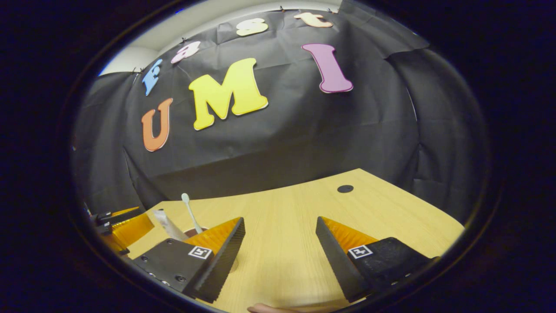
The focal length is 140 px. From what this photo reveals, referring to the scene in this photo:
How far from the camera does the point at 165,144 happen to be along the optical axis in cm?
54.7

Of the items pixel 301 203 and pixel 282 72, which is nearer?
pixel 301 203

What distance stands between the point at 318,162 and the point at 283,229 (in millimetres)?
327

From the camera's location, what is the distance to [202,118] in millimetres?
529

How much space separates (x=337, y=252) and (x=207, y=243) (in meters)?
0.099

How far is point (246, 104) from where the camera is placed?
0.501 m

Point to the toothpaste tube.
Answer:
(167, 224)

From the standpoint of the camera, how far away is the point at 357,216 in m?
0.257

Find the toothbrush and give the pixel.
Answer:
(190, 211)

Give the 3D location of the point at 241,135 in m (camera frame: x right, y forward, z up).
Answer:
(-0.146, 0.518, 0.110)

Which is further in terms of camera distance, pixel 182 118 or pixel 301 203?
pixel 182 118

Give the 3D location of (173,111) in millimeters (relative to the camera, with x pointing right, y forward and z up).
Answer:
(-557, 531, 289)

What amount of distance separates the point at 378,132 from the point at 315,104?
0.955 feet

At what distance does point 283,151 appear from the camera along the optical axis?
0.521 metres

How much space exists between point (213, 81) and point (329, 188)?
70.9 centimetres

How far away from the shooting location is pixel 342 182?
0.441 meters

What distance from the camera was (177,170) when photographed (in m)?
0.549

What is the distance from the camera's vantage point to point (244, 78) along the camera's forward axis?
48.1cm

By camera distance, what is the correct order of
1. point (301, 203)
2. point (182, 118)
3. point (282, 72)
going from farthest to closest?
point (182, 118) → point (282, 72) → point (301, 203)
